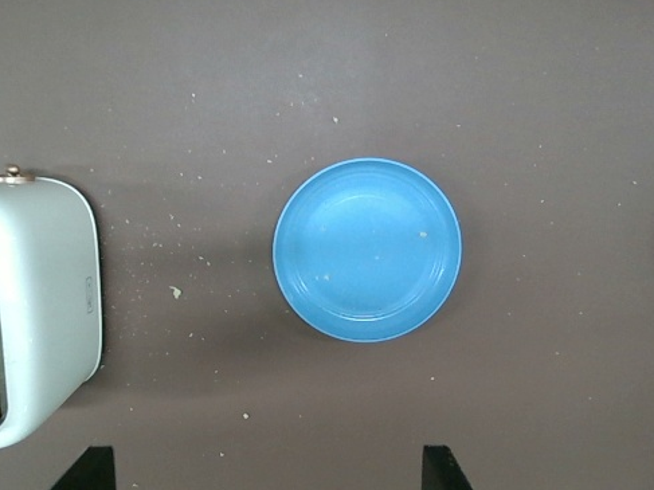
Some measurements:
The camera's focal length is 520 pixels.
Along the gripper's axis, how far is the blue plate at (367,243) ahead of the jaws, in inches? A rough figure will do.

~16 inches

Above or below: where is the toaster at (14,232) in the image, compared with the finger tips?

Above

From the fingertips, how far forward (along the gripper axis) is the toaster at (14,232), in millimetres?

~253 millimetres

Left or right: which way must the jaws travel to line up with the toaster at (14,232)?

Left

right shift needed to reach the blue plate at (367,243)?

Yes

